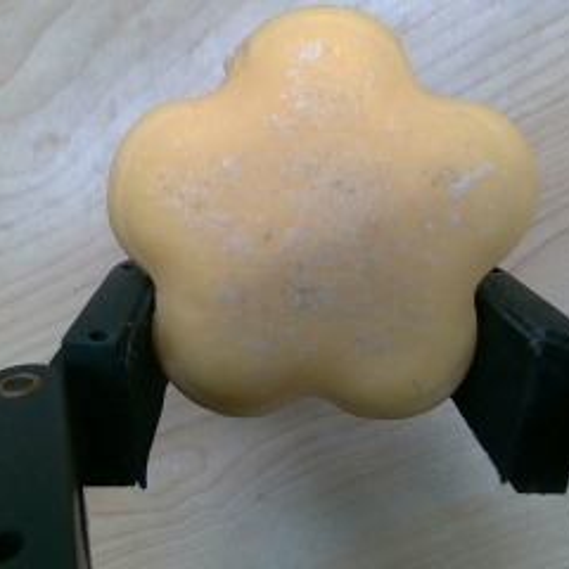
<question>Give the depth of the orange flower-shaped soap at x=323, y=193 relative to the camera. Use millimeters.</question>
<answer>Around 68 millimeters.</answer>
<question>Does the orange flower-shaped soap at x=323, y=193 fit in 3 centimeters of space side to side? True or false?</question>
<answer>False.</answer>
